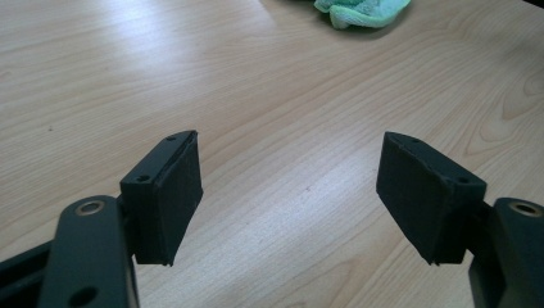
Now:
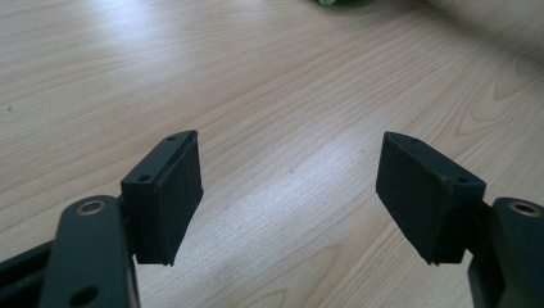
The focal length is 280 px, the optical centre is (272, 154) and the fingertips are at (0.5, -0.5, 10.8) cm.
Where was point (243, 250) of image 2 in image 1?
[263, 264]
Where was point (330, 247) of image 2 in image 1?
[345, 262]
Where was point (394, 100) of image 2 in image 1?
[404, 121]
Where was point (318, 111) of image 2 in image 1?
[332, 131]
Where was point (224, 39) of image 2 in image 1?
[242, 63]
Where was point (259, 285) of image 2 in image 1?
[280, 297]
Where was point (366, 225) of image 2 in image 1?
[379, 241]
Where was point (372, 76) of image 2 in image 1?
[383, 97]
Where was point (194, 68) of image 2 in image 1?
[215, 90]
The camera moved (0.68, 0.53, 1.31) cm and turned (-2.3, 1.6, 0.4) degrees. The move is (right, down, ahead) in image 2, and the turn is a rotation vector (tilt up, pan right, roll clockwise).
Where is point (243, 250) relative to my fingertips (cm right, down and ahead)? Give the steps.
Same point in image 1: (263, 264)
Lens distortion: small
Without the rotation = (263, 264) rotated by (2.3, -1.6, -0.4) degrees = (256, 251)
Disparity in x = 256 − 243 = 13 px
Pixels from centre = 256 − 272 = -16 px
Depth = (focal length × move right − pixels from centre × move ahead) / disparity = (280 × 0.68 − (-16) × 1.31) / 13 = (190.4 − (-20.96)) / 13 = 211.36 / 13 = 16.3 cm
Right of the camera = (x − centre x) × depth / focal length = (243 − 272) × 16.3 / 280 = -1.7 cm
Down from the camera = (y − centre y) × depth / focal length = (250 − 154) × 16.3 / 280 = 5.6 cm
From the fingertips = (right, down, depth) − fingertips = (-1.7, 5.6, 16.3) − (0.5, -0.5, 10.8) = (-2.2, 6.1, 5.5) cm
Between the fingers? no
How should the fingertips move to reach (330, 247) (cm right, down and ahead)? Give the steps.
Same point in image 1: (345, 262)
Lens distortion: small
Without the rotation = (345, 262) rotated by (2.3, -1.6, -0.4) degrees = (336, 248)
Disparity in x = 336 − 330 = 6 px, too small to triangulate
Estimated depth ≈ 16.0 cm
Right of the camera = (x − centre x) × depth / focal length = (330 − 272) × 16.0 / 280 = 3.3 cm
Down from the camera = (y − centre y) × depth / focal length = (247 − 154) × 16.0 / 280 = 5.3 cm
From the fingertips = (right, down, depth) − fingertips = (3.3, 5.3, 16.0) − (0.5, -0.5, 10.8) = (2.8, 5.8, 5.2) cm
Between the fingers? no
